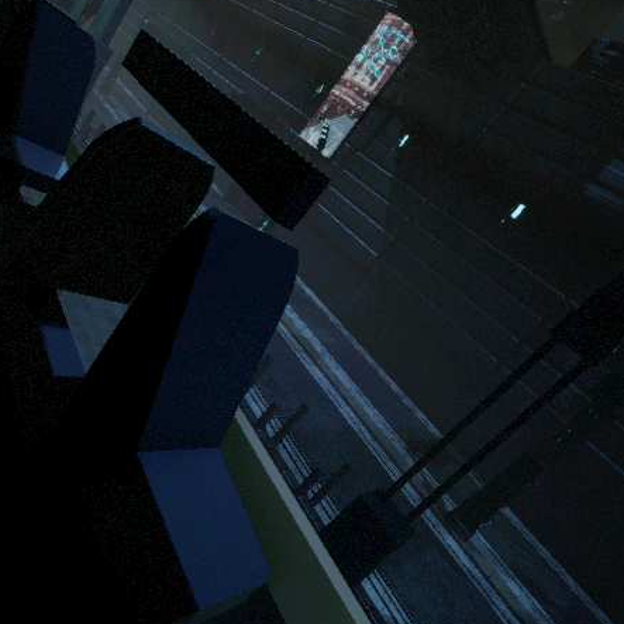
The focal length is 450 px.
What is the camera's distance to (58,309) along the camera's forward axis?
1933mm

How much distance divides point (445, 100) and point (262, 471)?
19.7 meters

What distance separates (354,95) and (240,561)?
2276 cm

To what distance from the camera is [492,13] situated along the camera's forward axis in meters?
14.7

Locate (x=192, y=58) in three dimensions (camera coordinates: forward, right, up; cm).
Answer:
(2891, -811, 1706)

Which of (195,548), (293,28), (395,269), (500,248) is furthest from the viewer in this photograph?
(293,28)

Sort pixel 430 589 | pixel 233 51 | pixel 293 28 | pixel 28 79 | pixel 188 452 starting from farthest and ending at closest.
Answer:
pixel 233 51, pixel 293 28, pixel 430 589, pixel 28 79, pixel 188 452

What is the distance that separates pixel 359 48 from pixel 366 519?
2221 cm

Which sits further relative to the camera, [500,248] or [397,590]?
[500,248]

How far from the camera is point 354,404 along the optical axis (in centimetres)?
1292

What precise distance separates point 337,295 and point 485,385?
678 centimetres

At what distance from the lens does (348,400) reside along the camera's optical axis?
12882 mm

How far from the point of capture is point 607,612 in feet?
44.3

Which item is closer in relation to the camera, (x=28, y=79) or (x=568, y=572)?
(x=28, y=79)

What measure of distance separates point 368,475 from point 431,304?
847 cm

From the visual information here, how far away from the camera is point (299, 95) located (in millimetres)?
23054

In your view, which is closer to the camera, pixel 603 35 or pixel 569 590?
pixel 569 590

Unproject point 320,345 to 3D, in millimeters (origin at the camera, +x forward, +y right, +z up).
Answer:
(15102, 200, -1096)

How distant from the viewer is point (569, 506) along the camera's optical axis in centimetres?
1415

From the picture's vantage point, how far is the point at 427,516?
10.7 metres

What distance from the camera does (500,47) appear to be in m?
16.2

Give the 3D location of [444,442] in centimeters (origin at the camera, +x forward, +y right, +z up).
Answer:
(413, 112, -113)

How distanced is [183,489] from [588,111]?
721 inches
